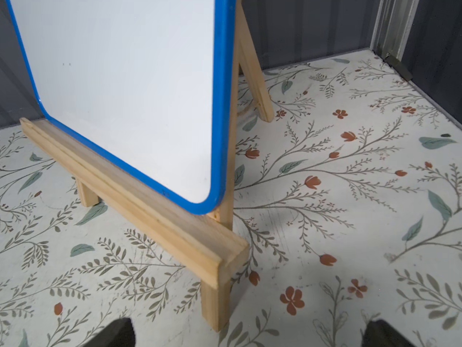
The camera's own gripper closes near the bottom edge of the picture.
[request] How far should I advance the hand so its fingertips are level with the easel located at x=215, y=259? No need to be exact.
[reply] 15 mm
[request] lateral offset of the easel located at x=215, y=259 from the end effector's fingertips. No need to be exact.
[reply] left 15 mm
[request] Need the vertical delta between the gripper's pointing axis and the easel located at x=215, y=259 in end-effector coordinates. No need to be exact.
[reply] up 21 mm
